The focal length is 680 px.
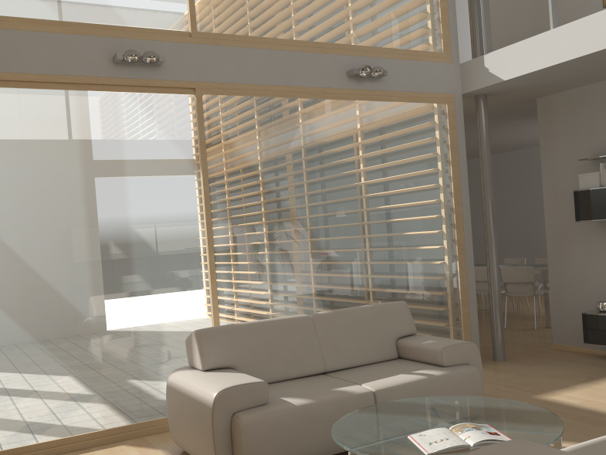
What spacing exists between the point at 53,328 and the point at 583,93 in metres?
5.39

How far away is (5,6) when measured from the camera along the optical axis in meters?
4.87

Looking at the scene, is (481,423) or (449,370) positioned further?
(449,370)

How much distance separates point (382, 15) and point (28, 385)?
4351mm

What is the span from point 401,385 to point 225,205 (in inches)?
82.3

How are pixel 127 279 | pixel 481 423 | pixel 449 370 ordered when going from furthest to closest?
pixel 127 279 → pixel 449 370 → pixel 481 423

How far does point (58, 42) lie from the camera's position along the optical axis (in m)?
5.01

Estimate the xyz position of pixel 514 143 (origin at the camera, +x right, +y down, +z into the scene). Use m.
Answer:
(3.56, -1.42, 11.49)

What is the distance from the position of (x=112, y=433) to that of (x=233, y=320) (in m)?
1.24

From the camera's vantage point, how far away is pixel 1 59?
4.82m

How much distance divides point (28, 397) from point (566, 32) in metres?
5.04

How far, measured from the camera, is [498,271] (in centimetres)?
685

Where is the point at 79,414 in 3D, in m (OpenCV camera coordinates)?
(-1.62, 1.36, 4.97)

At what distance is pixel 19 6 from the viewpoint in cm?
492

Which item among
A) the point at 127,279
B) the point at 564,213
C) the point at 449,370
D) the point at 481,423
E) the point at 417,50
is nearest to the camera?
the point at 481,423

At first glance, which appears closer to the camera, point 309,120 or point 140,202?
point 140,202

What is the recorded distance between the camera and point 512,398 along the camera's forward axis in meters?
5.36

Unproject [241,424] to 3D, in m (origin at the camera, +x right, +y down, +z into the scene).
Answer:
(-0.35, 1.13, 3.90)

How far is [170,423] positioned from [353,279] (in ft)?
7.10

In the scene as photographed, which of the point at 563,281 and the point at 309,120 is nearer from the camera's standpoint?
the point at 309,120

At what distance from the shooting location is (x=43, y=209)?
493 cm

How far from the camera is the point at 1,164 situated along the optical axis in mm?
4810

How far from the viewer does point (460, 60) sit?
10698 millimetres
